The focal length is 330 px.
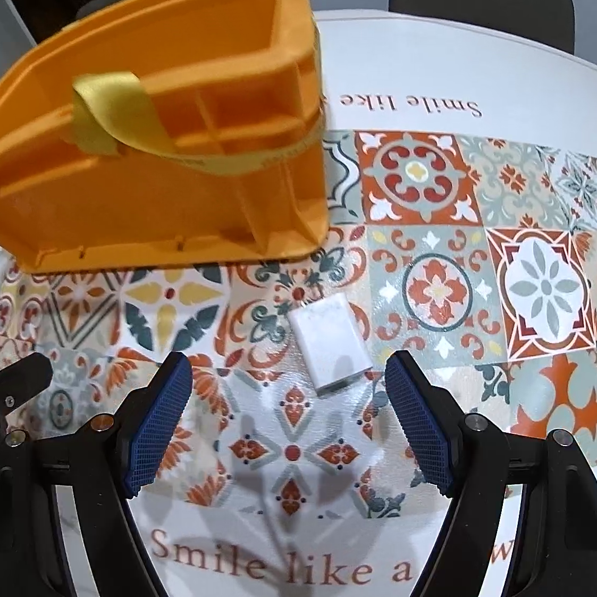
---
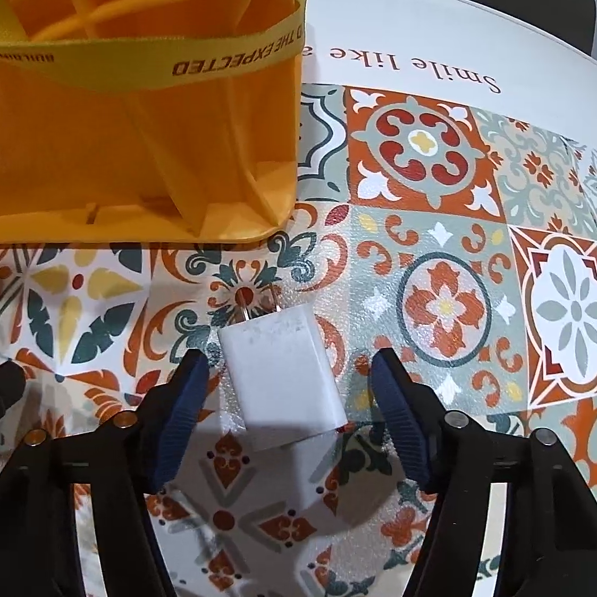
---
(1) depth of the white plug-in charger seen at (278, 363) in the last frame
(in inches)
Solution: 4
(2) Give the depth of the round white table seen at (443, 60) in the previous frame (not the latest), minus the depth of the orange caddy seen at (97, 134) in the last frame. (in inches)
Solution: 8
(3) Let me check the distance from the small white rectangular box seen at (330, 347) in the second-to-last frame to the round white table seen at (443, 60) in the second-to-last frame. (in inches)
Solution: 14
